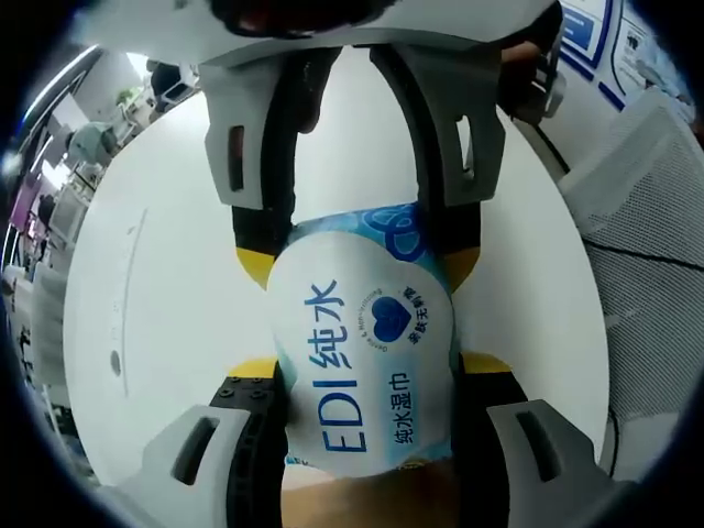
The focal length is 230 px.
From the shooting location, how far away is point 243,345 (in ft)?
0.523

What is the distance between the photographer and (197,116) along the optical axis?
34.7cm

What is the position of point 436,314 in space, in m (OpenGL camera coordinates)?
(0.029, -0.023, -0.085)

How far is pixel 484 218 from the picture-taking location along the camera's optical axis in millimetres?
181

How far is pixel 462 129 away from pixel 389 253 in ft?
0.744

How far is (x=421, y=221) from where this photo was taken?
9.7cm

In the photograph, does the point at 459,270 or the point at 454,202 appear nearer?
the point at 454,202

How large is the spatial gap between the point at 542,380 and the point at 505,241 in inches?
4.85

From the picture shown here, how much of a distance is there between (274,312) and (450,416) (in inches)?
3.39

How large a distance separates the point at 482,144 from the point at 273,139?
0.071 metres

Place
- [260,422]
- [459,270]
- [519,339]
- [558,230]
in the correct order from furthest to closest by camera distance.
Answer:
[558,230] → [519,339] → [459,270] → [260,422]

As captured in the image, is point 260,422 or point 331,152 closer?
point 260,422

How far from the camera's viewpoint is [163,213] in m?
0.234

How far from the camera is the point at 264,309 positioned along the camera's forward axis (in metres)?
0.170

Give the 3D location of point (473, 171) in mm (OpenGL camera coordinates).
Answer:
(39, 29, -71)

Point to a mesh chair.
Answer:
(650, 187)

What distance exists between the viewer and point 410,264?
0.091 metres

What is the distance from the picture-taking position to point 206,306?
0.575ft
